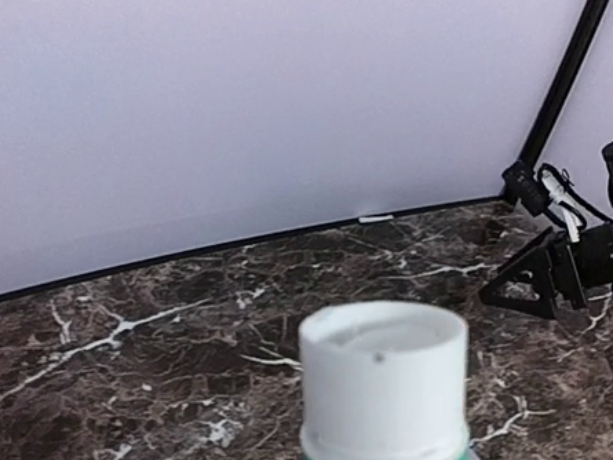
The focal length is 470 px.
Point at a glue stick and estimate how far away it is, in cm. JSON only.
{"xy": [385, 438], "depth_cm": 5.4}
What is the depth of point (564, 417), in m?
0.524
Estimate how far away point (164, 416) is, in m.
0.392
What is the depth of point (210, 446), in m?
0.385
